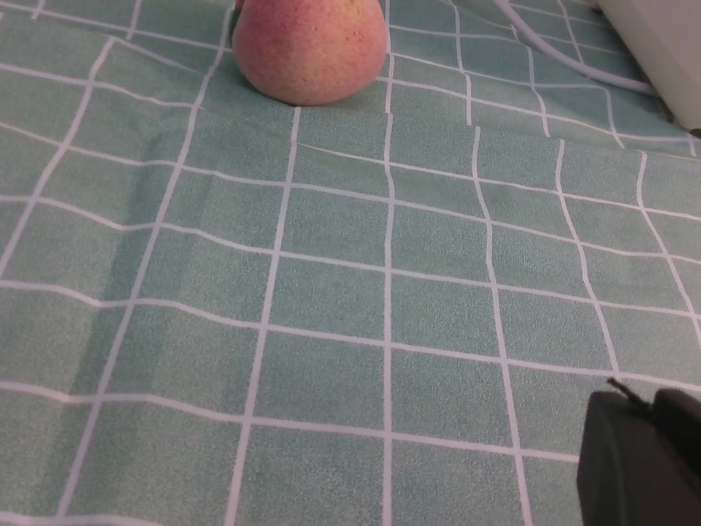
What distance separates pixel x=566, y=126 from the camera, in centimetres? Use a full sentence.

The estimated depth of pixel x=566, y=126 from the camera is 39.0 centimetres.

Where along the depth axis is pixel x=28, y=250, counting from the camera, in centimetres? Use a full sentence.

The distance from the camera to pixel x=28, y=250 is 25.1 centimetres.

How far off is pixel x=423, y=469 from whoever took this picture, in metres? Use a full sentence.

The depth of pixel x=423, y=469 is 0.224 metres.

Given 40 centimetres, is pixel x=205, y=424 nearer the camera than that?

Yes

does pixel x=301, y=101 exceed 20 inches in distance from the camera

No

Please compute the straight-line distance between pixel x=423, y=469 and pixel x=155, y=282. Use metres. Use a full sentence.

Measured point to point, pixel x=423, y=469 and pixel x=155, y=282 are 0.120 metres apart.

